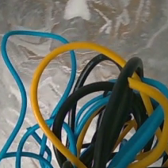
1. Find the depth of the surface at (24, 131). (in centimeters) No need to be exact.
About 23 centimeters.
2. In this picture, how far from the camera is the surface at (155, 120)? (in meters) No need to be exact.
About 0.08 meters.
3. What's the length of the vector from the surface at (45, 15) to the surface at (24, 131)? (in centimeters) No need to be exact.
About 8 centimeters.
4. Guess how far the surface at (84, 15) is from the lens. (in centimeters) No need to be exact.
About 19 centimeters.
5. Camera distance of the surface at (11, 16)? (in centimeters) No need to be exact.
About 23 centimeters.
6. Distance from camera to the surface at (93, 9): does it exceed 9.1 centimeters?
Yes.
